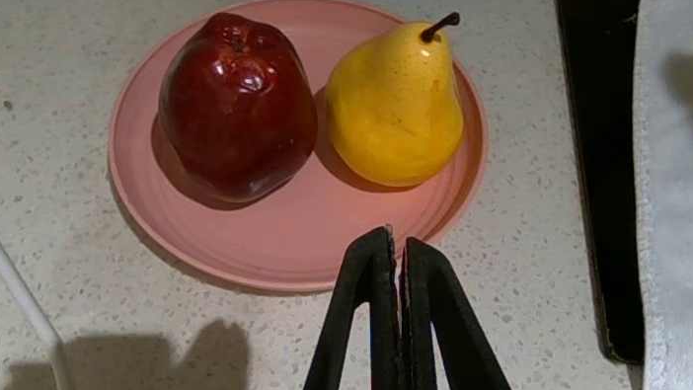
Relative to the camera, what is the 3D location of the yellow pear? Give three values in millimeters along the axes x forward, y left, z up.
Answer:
(292, -32, 82)
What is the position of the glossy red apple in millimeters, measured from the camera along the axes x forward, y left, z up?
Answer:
(274, 39, 77)
